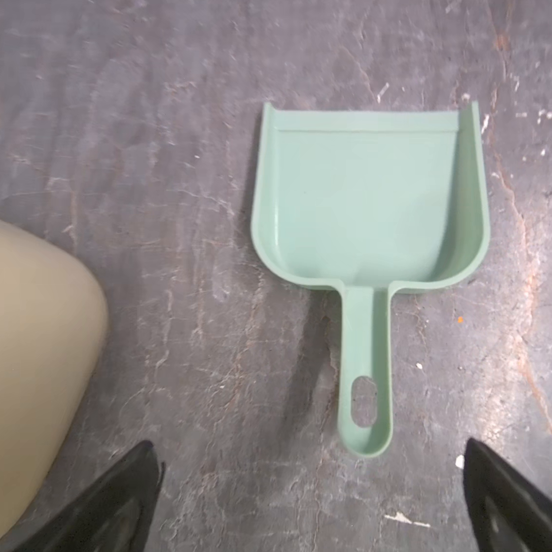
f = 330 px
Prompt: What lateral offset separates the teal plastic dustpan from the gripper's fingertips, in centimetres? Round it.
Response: 4 centimetres to the right

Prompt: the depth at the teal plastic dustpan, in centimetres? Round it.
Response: About 22 centimetres

